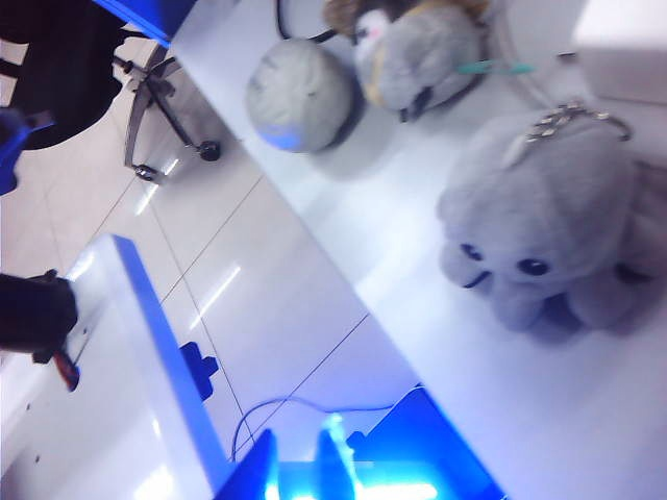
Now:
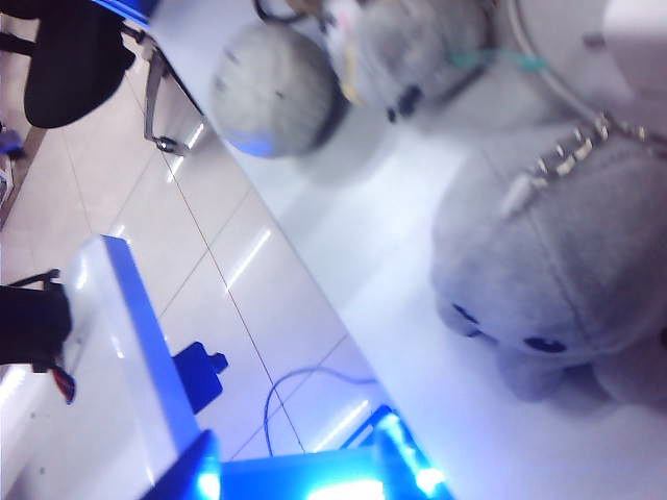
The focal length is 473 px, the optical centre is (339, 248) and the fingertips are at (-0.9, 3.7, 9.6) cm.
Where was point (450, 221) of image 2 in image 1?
[462, 177]
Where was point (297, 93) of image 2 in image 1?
[326, 94]
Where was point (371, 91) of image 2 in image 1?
[392, 91]
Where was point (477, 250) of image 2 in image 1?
[485, 193]
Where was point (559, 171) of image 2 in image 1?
[544, 134]
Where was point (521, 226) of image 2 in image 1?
[518, 172]
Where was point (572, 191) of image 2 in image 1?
[554, 147]
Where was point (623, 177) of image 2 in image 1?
[589, 140]
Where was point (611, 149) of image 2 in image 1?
[579, 122]
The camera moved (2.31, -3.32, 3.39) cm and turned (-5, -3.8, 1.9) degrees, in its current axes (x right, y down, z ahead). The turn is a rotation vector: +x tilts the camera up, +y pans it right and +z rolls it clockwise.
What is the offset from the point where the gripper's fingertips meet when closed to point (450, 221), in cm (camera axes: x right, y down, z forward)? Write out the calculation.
Match in image 1: (462, 177)
Lens distortion: small
Without the rotation = (462, 177) rotated by (5, 3.8, -1.9) degrees = (495, 127)
Shift in y = 127 − 221 = -94 px
Pixels from centre = 127 − 248 = -121 px
Depth = (focal length × move down − pixels from centre × move ahead) / shift = (473 × (-3.32) − (-121) × 3.39) / (-94) = (-1570.36 − (-410.19)) / (-94) = -1160.17 / (-94) = 12.3 cm
Right of the camera = (x − centre x) × depth / focal length = (450 − 339) × 12.3 / 473 = 2.9 cm
Down from the camera = (y − centre y) × depth / focal length = (221 − 248) × 12.3 / 473 = -0.7 cm
From the fingertips = (right, down, depth) − fingertips = (2.9, -0.7, 12.3) − (-0.9, 3.7, 9.6) = (3.8, -4.4, 2.7) cm
Would the fingertips close on that exact spot? no
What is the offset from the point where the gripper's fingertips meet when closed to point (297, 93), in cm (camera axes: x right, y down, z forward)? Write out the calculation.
Match in image 1: (326, 94)
Lens distortion: small
Without the rotation = (326, 94) rotated by (5, 3.8, -1.9) degrees = (352, 47)
Shift in x = 352 − 297 = 55 px
Pixels from centre = 352 − 339 = 13 px
Depth = (focal length × move right − pixels from centre × move ahead) / shift = (473 × 2.31 − 13 × 3.39) / 55 = (1092.63 − 44.07) / 55 = 1048.56 / 55 = 19.1 cm
Right of the camera = (x − centre x) × depth / focal length = (297 − 339) × 19.1 / 473 = -1.7 cm
Down from the camera = (y − centre y) × depth / focal length = (93 − 248) × 19.1 / 473 = -6.3 cm
From the fingertips = (right, down, depth) − fingertips = (-1.7, -6.3, 19.1) − (-0.9, 3.7, 9.6) = (-0.8, -10.0, 9.5) cm
Would the fingertips close on that exact spot? no
